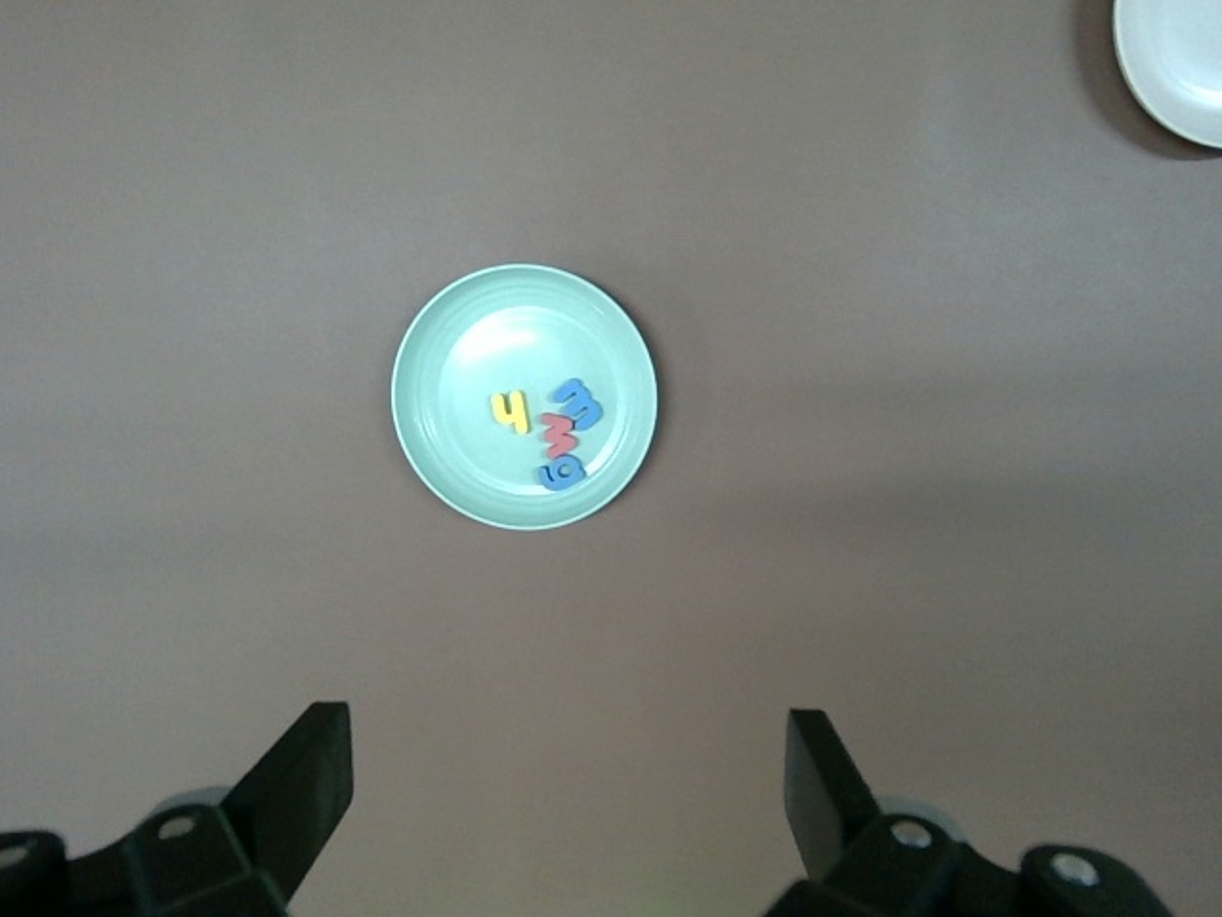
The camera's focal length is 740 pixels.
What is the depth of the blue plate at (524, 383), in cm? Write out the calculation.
True size: about 19.9 cm
Edges: (392, 397), (655, 397)
Apparent size = 655 - 392 = 263 px
Distance from the camera = focal length * true size / apparent size = 740 * 19.9 / 263 = 56.0 cm
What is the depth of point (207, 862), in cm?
9.8
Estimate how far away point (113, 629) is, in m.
0.625
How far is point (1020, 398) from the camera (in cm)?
56.8
